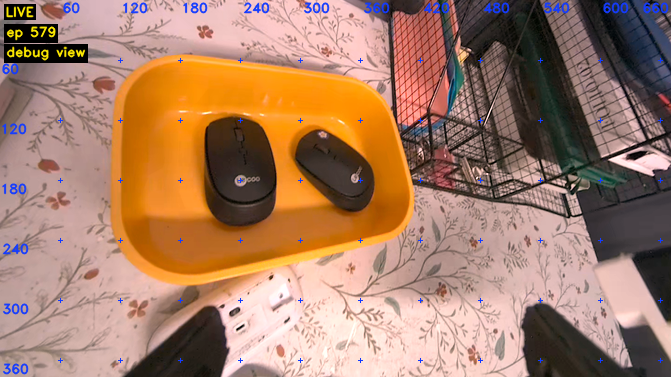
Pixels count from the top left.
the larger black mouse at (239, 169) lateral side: Left
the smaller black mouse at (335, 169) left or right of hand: Left
